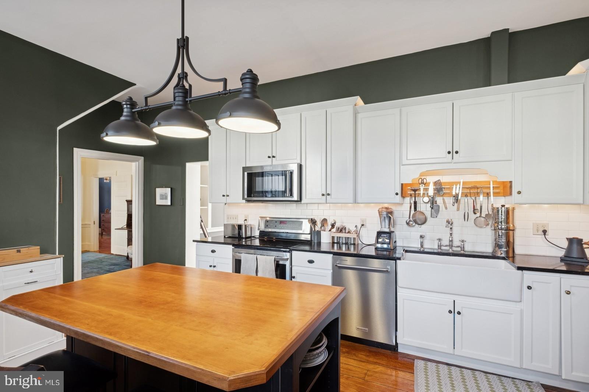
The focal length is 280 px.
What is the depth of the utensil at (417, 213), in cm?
292.3
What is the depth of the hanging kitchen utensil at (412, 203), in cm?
295.4
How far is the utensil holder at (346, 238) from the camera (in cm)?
326.4
